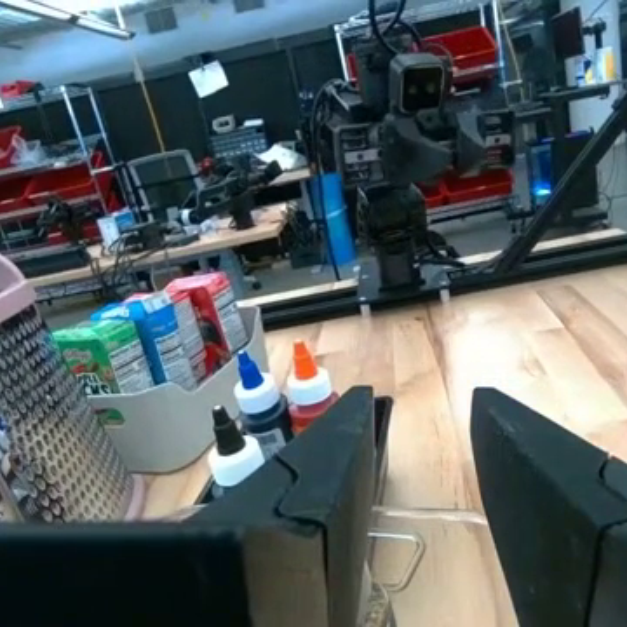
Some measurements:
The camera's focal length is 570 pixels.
### What's the spacing between the jaw tips and the orange-capped bottle at column 312, row 397? [cm] A rough figure will do. Format: JSON
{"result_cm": 26}

### What is the forward (approach-axis) distance from the jaw tips to the orange cap? [cm] A rough figure will do. Format: JSON
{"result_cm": 24}

### Tell me which way, left or right, the TCP should go for the blue-capped bottle at column 262, row 403. Format: JSON
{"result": "left"}

### Please estimate how far the blue-capped bottle at column 262, row 403 lies ahead of the gripper tips along its pointing axis. [cm] A rough figure will do. Format: JSON
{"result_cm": 23}

### Which direction, left or right, aligns the end effector with the orange cap? Format: JSON
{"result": "left"}

